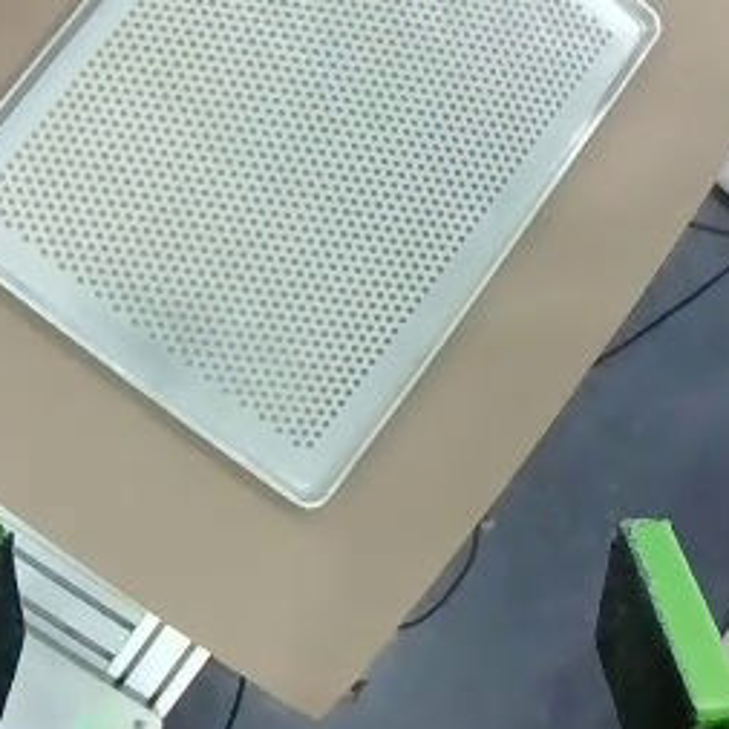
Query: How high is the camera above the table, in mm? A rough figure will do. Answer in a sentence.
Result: The camera is at 639 millimetres.
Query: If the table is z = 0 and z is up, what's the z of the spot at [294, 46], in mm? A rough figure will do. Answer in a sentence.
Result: Its height is 0 millimetres.
